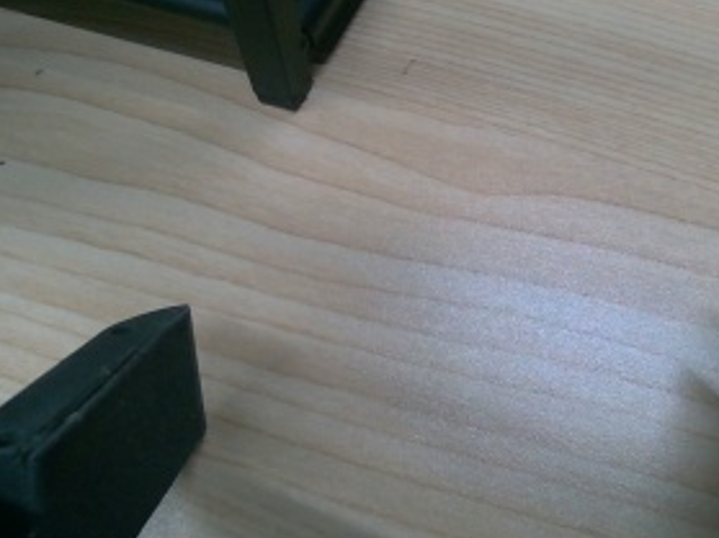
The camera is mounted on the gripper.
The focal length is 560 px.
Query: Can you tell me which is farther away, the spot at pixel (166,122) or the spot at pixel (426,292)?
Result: spot at pixel (166,122)
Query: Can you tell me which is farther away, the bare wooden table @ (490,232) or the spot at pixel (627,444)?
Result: bare wooden table @ (490,232)
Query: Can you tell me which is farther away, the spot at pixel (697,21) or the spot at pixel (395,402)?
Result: spot at pixel (697,21)
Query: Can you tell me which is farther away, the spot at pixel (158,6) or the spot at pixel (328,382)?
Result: spot at pixel (158,6)
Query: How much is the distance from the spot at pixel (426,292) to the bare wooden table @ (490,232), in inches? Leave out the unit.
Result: 0.7
